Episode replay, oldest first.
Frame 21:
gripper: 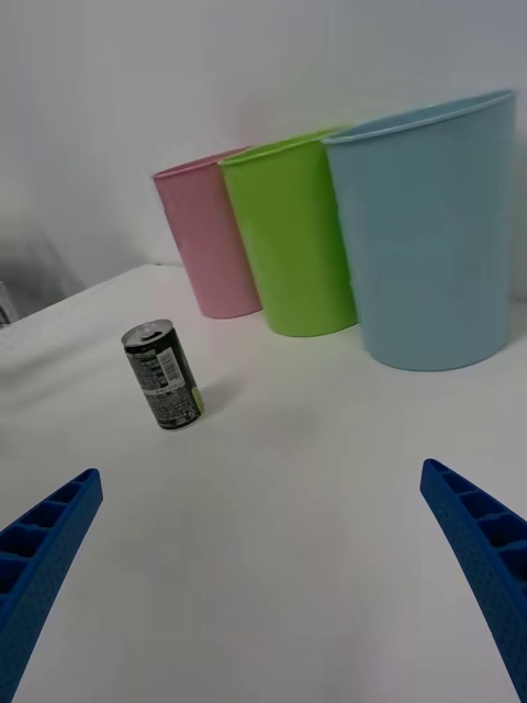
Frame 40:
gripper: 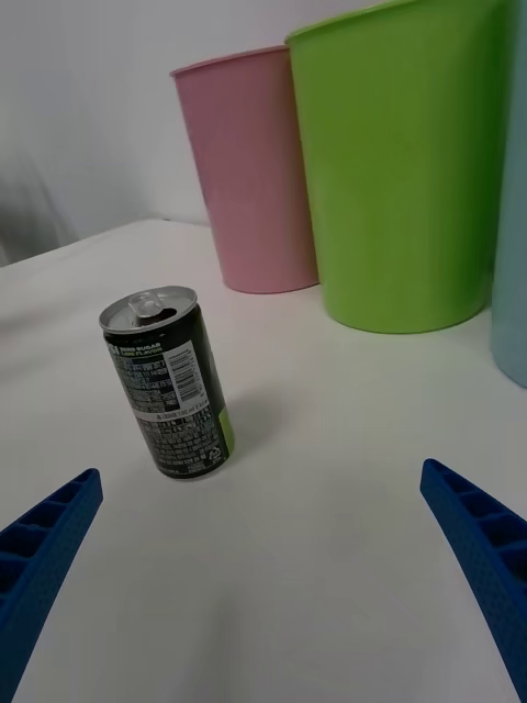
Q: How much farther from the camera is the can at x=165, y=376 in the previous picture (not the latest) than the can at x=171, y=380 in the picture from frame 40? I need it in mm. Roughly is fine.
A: 190
